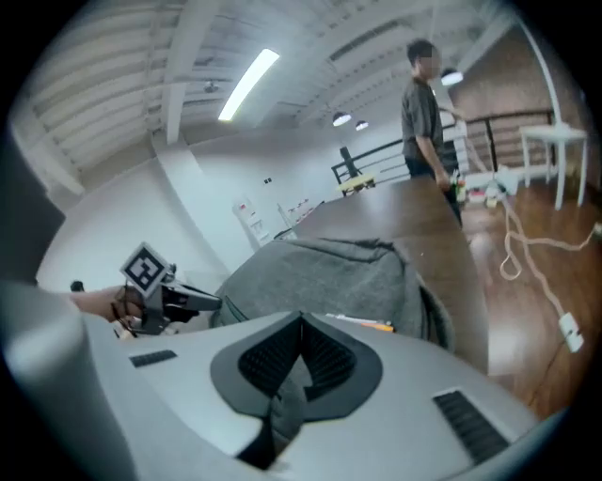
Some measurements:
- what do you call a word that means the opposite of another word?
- an antonym
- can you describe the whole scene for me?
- a gripper is reaching toward a grey fabric item on a long brown table, with another gripper carrying a black and white square marker off to the left. someone in a dark t-shirt stands by the far end of the table near a black railing. the room has white walls and a sloped white ceiling, and a white cord lies on the wooden floor to the right.
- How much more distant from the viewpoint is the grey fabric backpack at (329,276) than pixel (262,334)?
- Approximately 0.5 ft.
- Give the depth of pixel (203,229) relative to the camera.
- Approximately 6.6 ft.
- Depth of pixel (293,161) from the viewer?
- Approximately 11.7 ft.
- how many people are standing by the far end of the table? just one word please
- one
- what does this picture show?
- a fisheye view from a gripper over a table with a grey fabric item on it, in a bright room with someone standing in the background.
